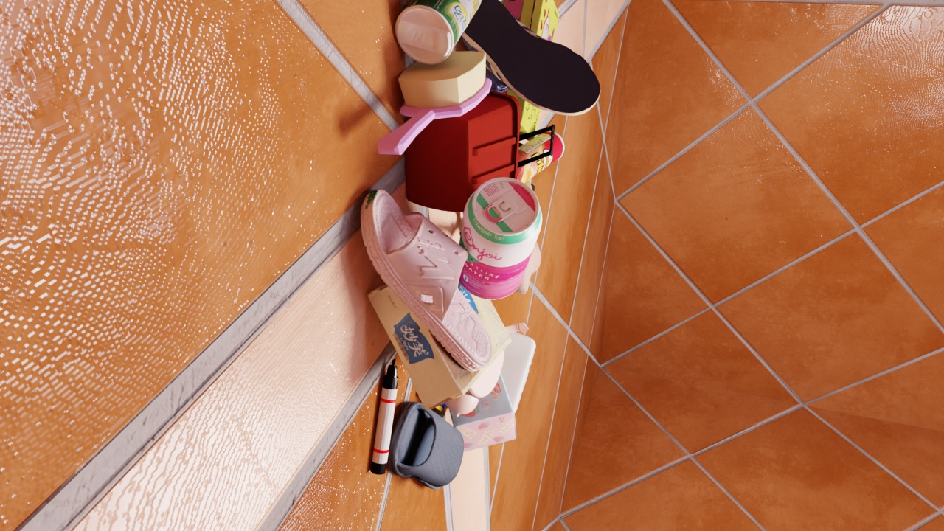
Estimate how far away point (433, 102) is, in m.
0.72
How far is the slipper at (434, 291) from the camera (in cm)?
74.6
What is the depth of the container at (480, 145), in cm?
87.1
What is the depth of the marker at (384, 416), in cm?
84.8
